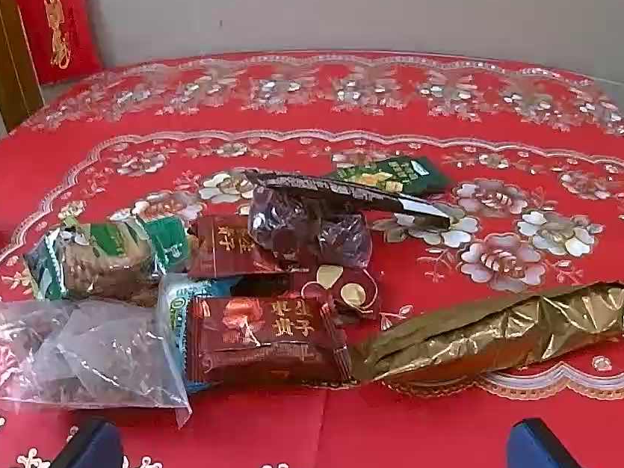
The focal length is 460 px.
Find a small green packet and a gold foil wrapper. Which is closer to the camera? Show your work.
Small green packet: pixel (403, 173), depth ≈ 34.3 cm
Gold foil wrapper: pixel (470, 339), depth ≈ 20.3 cm
Depths: 20.3 < 34.3
Closer: gold foil wrapper
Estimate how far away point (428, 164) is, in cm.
35.0
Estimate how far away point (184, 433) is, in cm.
20.5
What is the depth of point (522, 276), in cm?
27.1
